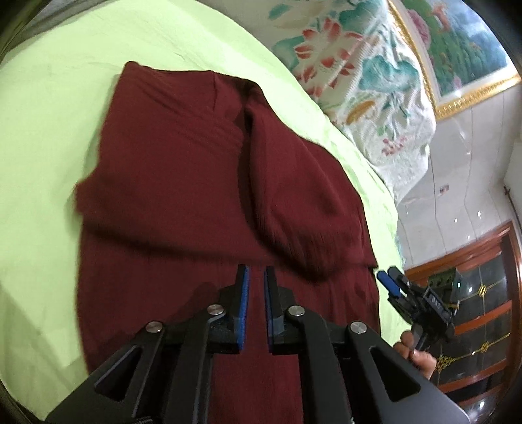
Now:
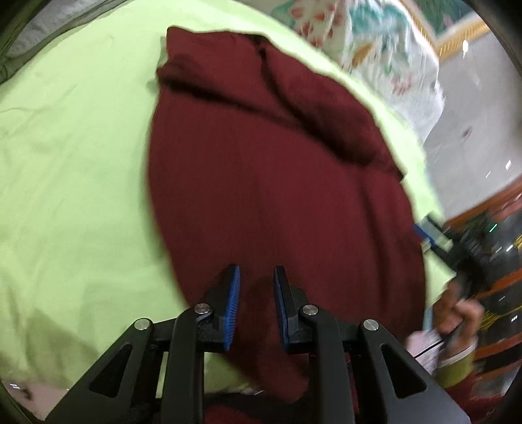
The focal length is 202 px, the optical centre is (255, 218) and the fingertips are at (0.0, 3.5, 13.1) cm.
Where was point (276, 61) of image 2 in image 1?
[264, 148]
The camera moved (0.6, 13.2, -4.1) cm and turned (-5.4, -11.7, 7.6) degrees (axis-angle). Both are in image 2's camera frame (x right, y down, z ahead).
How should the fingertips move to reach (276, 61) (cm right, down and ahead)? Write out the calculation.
Same point in image 1: (264, 148)
Lens distortion: too large to triangulate
Depth ≈ 21.7 cm
Right of the camera ≈ 2.9 cm
Down from the camera ≈ -21.8 cm
Offset = (right, down, depth) − fingertips = (2.9, -21.8, 21.7) − (0.0, 3.5, 13.1) = (2.9, -25.3, 8.6) cm
Between the fingers? no
